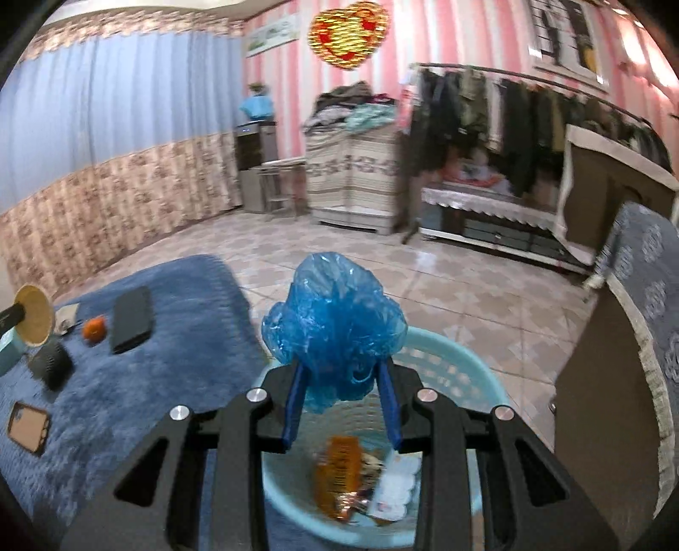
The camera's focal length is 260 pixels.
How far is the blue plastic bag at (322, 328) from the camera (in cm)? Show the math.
True span ~ 4.5 cm
Edges: (285, 301), (375, 366)
Span in the image = sqrt((375 - 285)**2 + (366 - 301)**2) = 111 px
Depth = focal length * true span / span in the image = 260 * 4.5 / 111 = 10.5 cm
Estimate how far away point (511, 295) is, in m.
1.220
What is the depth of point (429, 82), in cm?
126.6
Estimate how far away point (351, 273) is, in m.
0.109
